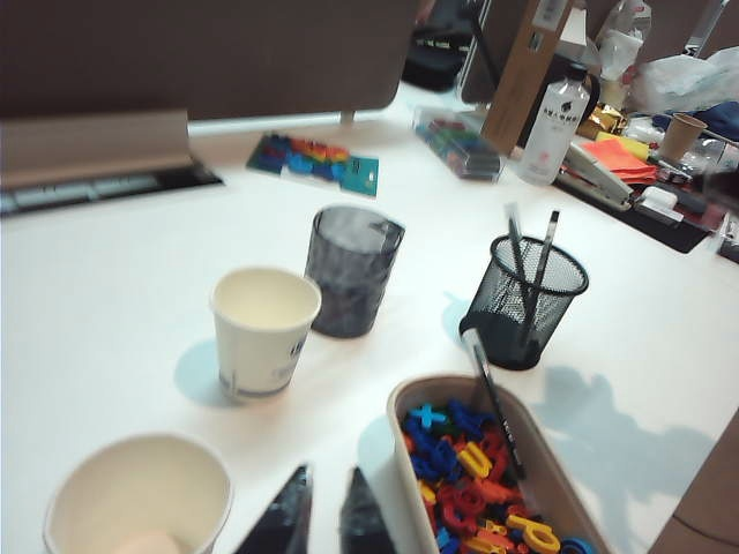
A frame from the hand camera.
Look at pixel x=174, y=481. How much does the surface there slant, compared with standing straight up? 6°
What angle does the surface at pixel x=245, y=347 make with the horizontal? 82°
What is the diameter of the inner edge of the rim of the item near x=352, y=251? 7.4 centimetres
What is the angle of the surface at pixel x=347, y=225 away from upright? 4°
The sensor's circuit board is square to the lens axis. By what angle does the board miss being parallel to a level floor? 55°
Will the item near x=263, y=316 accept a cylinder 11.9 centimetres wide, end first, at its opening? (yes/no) no
